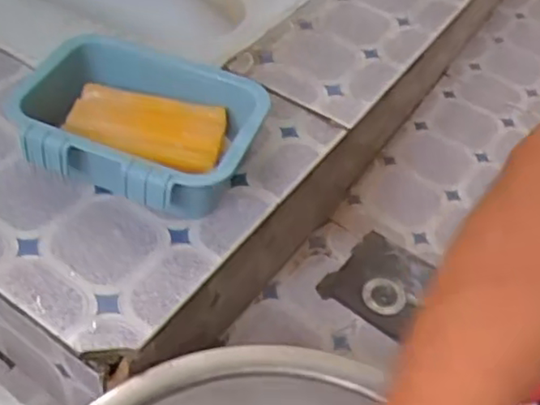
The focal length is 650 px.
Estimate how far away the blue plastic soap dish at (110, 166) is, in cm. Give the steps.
Edges: (25, 80), (242, 161)
Actual span: about 18.0 cm
Apparent span = sqrt((242 - 25)^2 + (161 - 80)^2) = 232 px
Distance = focal length * actual span / apparent span = 650 * 18.0 / 232 = 50.4 cm
